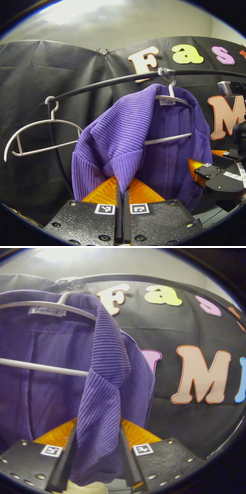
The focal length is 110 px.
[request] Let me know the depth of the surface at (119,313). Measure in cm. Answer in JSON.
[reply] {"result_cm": 59.4}
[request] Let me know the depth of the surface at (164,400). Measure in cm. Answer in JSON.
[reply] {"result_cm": 49.0}
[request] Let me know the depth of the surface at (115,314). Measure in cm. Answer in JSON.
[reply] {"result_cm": 60.3}
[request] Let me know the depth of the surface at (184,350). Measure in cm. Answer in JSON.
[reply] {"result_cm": 43.2}
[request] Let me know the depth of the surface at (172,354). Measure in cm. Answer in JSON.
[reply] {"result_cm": 47.9}
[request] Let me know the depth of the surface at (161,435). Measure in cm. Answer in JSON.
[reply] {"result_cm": 46.3}
